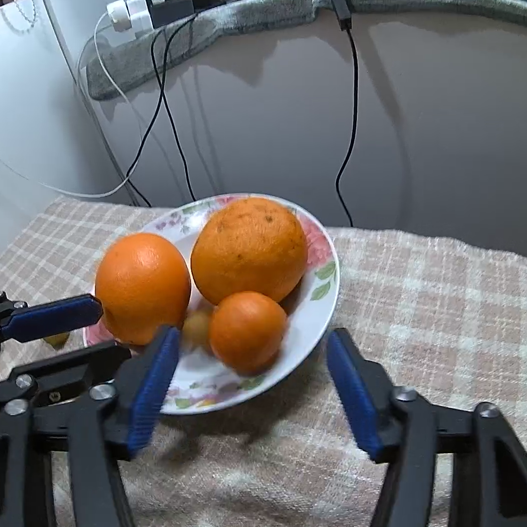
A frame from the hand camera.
[request] The small brown fruit or the small tangerine, which one's closer?
[reply] The small tangerine
[request] In the real world, how wide is the small tangerine?
[reply] 0.037 m
[request] The floral plate is how far from the camera?
[reply] 0.171 m
